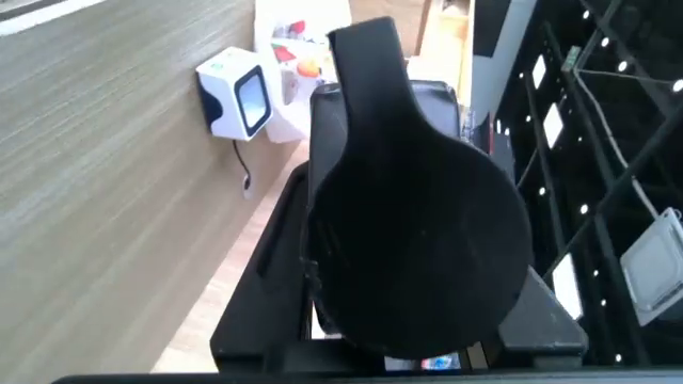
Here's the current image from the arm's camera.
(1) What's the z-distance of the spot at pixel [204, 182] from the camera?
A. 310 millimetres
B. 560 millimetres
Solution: B
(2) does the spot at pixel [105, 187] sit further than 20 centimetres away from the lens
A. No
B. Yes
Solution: B
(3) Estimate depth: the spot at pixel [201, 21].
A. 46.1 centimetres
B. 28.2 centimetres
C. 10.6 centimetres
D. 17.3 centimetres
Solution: A
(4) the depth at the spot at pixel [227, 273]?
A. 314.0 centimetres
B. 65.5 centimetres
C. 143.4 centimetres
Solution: B
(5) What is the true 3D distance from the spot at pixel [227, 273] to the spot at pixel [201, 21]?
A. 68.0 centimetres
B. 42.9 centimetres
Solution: B
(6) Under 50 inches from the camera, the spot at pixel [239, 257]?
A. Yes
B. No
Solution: A
